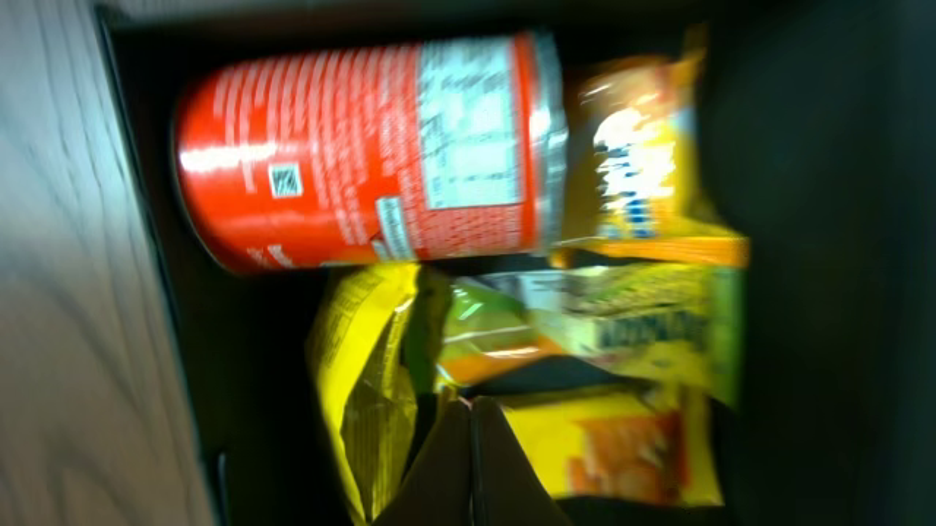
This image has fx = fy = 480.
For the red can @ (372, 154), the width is six centimetres.
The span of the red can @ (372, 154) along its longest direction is ten centimetres.
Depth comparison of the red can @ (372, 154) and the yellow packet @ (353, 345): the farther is the yellow packet.
